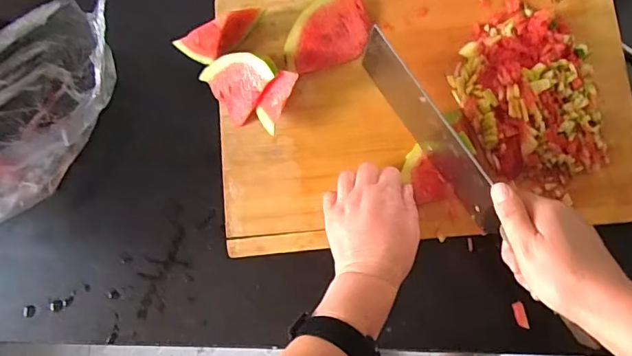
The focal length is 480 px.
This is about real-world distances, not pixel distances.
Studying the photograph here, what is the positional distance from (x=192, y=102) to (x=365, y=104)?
0.201 meters

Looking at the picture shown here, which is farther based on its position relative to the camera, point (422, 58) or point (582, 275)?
point (422, 58)

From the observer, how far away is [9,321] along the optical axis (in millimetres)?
530

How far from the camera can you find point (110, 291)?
0.529m

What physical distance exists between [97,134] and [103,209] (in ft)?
0.277

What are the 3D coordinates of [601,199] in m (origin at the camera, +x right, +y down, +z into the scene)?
(0.291, 0.022, 0.495)

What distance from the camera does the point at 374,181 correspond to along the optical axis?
0.465 m

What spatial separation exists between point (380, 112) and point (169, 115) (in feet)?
0.791

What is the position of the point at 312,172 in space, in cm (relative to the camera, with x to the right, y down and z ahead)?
(-0.4, -0.6, 51.8)

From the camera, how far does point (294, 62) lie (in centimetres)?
51.9

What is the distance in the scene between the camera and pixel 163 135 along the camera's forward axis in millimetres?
549

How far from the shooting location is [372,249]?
1.405 feet

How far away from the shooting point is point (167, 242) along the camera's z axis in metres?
0.531

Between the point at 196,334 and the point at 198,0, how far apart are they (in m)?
0.383

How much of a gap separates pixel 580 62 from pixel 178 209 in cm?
44.6

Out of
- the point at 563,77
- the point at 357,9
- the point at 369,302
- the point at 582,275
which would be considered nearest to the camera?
the point at 582,275

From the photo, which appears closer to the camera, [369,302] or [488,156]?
[369,302]

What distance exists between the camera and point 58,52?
1.831ft

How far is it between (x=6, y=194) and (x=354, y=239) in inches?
15.17

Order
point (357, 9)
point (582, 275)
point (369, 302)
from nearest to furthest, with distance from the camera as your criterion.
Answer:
point (582, 275) < point (369, 302) < point (357, 9)

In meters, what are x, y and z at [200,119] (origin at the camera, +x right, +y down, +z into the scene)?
(-0.134, -0.067, 0.560)

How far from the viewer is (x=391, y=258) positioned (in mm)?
427

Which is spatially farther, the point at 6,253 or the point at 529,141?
the point at 6,253
